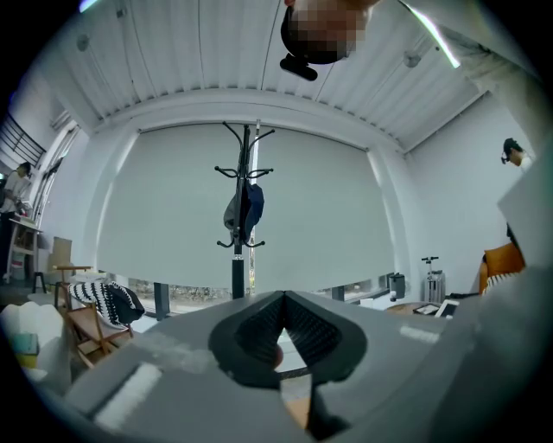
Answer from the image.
Input: Camera distance of the point at column 314, row 235 (millimeters)? Roughly is fine.
Output: 1150 millimeters.
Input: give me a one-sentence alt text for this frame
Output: Fisheye view from a gripper in a white-walled room, with a large pale blind, some chairs and people around the edges.
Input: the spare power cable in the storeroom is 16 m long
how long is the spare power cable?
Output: 16 m
Input: How far away does the coat stand at pixel column 238, row 208 sit from the point where this was shot (millimeters)? Roughly is fine.
Output: 553 millimeters.
Input: I want to know how far the coat stand at pixel column 238, row 208 is from the point at column 314, row 235. Answer in millimeters. Roughly is fine.
Output: 797 millimeters.
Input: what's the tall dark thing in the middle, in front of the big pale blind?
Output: a coat stand
Input: Quick sanity check: the point at column 384, row 146 more than 700 millimeters out from the camera?
Output: Yes.
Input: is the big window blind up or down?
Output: mostly down
